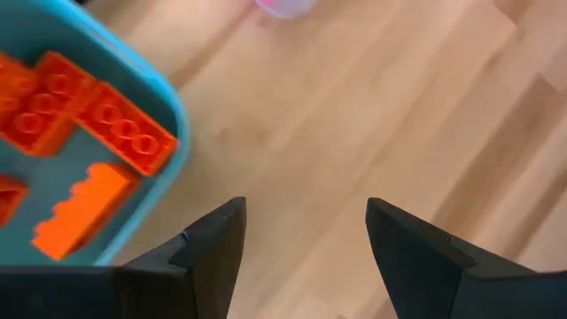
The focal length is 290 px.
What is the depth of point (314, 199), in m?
0.24
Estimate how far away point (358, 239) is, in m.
0.24
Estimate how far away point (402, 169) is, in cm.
24.6
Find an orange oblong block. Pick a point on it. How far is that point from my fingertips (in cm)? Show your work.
Where the fingertips would meet: at (312, 212), depth: about 11.0 cm
Orange oblong block: at (36, 125), depth: about 18.7 cm
Ahead = object depth - fingertip depth = 18.7 - 11.0 = 7.7 cm
Right of the fingertips: about -17.5 cm
Down from the fingertips: about -4.3 cm
Total distance = sqrt(ahead^2 + right^2 + down^2) = sqrt(7.7^2 + (-17.5)^2 + (-4.3)^2) = 19.6 cm
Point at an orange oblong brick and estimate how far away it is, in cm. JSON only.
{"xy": [9, 184], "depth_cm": 19.7}
